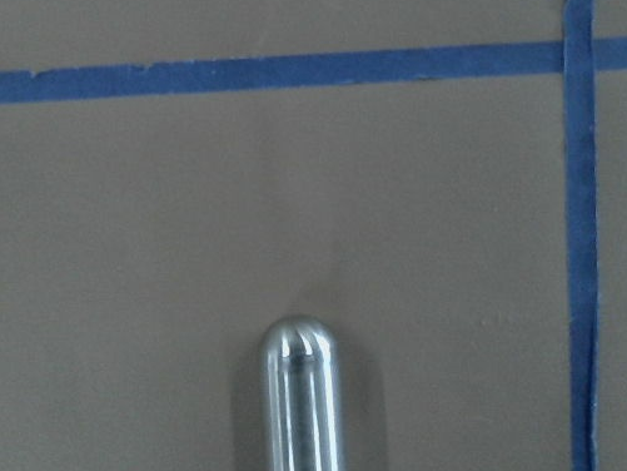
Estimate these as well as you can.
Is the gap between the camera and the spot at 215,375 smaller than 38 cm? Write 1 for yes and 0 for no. 1
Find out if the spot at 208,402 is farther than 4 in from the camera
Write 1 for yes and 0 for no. 1
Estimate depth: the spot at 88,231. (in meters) It's 0.181 m away.
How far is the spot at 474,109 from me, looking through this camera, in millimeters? 182 mm.
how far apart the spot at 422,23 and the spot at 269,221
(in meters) The distance is about 0.077 m.
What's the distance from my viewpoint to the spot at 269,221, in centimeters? Approximately 18.3 cm.
